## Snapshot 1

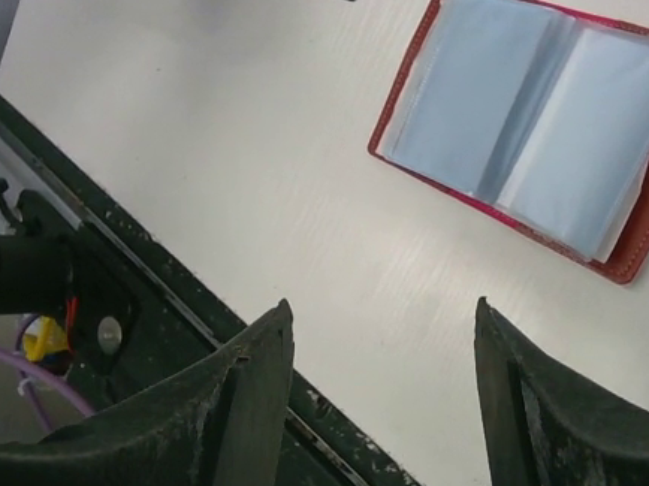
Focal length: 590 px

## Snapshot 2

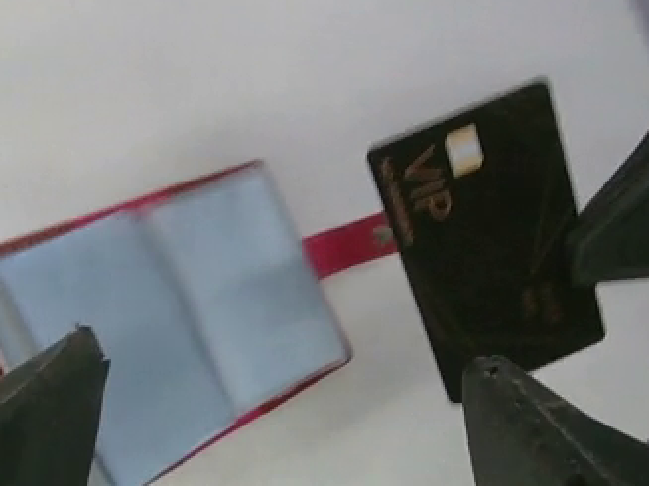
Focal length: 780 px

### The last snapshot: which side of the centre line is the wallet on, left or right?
left

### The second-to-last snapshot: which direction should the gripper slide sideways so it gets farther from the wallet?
left

